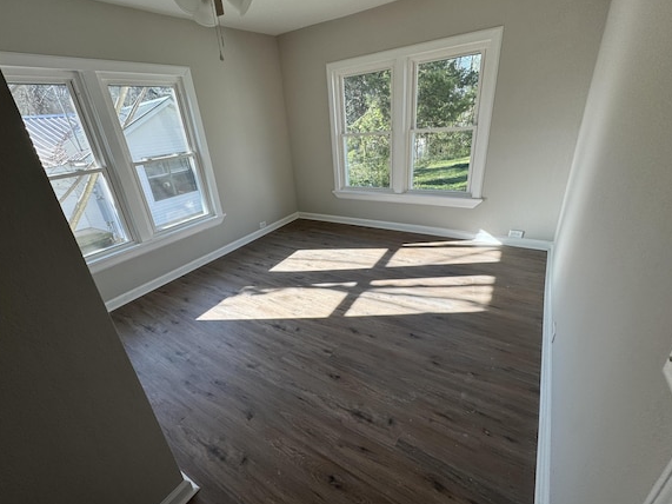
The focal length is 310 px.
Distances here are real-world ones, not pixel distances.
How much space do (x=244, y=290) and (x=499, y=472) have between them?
2.39 m

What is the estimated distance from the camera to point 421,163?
3793mm

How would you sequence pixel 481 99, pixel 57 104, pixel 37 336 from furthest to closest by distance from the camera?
1. pixel 481 99
2. pixel 57 104
3. pixel 37 336

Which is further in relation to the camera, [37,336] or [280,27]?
[280,27]

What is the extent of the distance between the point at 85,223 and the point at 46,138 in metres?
0.72

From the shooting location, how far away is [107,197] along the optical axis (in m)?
2.77

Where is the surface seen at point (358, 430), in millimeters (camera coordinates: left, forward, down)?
(-112, 1592, 933)

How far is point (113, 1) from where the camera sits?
2482 mm

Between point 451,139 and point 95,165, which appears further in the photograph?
point 451,139

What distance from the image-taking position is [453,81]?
3.32 metres

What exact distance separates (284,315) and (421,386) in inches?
48.5

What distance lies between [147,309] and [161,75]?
2.26 metres

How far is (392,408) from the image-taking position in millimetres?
1707

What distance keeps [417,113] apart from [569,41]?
4.49 ft

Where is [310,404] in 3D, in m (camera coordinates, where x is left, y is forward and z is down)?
(0.15, 1.75, 0.88)

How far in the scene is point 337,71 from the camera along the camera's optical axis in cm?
384

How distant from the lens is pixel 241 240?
411 cm

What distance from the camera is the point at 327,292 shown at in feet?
9.43

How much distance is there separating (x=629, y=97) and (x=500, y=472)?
5.23 ft

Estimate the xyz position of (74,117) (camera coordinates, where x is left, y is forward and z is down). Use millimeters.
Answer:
(2217, 2514, -1137)

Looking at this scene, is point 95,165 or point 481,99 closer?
point 95,165

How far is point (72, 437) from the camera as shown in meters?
0.93

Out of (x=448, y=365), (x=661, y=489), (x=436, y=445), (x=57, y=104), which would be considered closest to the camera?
(x=661, y=489)
